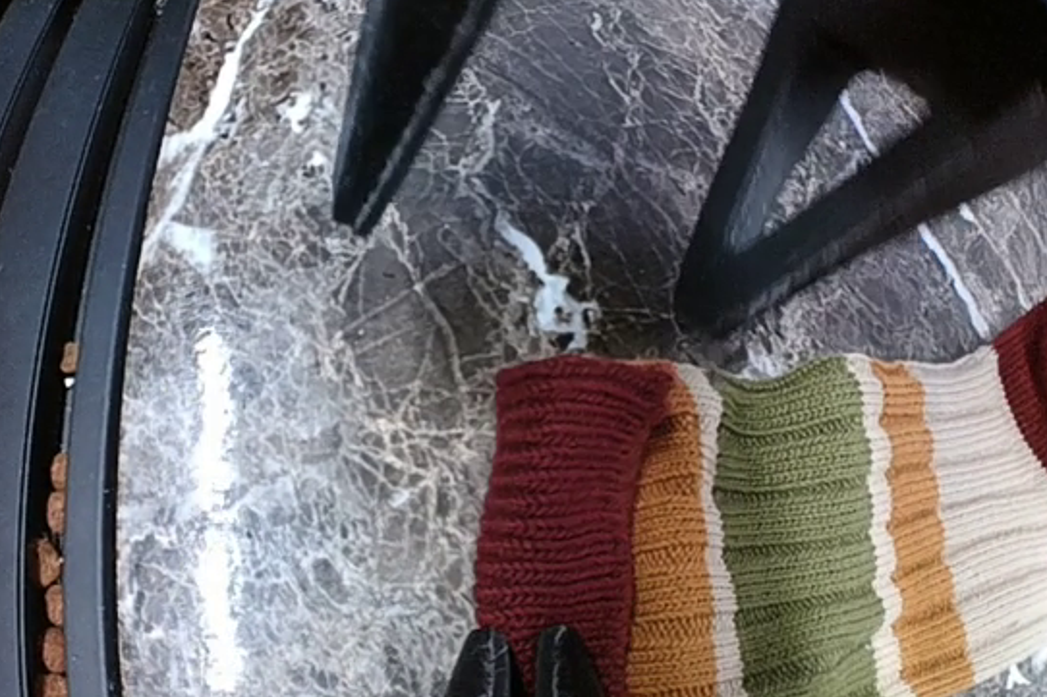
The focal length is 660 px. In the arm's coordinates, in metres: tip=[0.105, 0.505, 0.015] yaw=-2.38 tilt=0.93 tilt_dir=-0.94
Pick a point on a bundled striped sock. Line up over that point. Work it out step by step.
Bundled striped sock: pixel (862, 533)
Going straight down, the gripper lands at: (523, 659)
Error right in the picture ~ 0.065 m
Error up in the picture ~ 0.018 m
Picture right, in the arm's axes = (cos(yaw), sin(yaw)) = (cos(-2.38), sin(-2.38)) = (-0.724, -0.690)
Picture up, in the arm's axes = (-sin(yaw), cos(yaw)) = (0.690, -0.724)
Move = error right * picture right + error up * picture up = 0.065 * (-0.724, -0.690) + 0.018 * (0.690, -0.724) = (-0.035, -0.058) m
New position = tip + move = (0.105, 0.505) + (-0.035, -0.058) = (0.070, 0.447) m
Distance to move = sqrt((-0.035)**2 + (-0.058)**2) = 0.068 m
Lined up to begin with (within 0.02 m)? 0.068 >= 0.02, so no
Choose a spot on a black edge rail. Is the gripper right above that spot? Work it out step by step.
Black edge rail: pixel (89, 601)
Going straight down, the gripper lands at: (523, 659)
Error right in the picture ~ -0.075 m
Error up in the picture ~ 0.002 m
Picture right, in the arm's axes = (cos(yaw), sin(yaw)) = (cos(-2.38), sin(-2.38)) = (-0.724, -0.690)
Picture up, in the arm's axes = (-sin(yaw), cos(yaw)) = (0.690, -0.724)
Move = error right * picture right + error up * picture up = -0.075 * (-0.724, -0.690) + 0.002 * (0.690, -0.724) = (0.056, 0.050) m
New position = tip + move = (0.105, 0.505) + (0.056, 0.050) = (0.161, 0.555) m
Distance to move = sqrt(0.056**2 + 0.050**2) = 0.075 m
Lined up (within 0.02 m)? 0.075 >= 0.02, so no
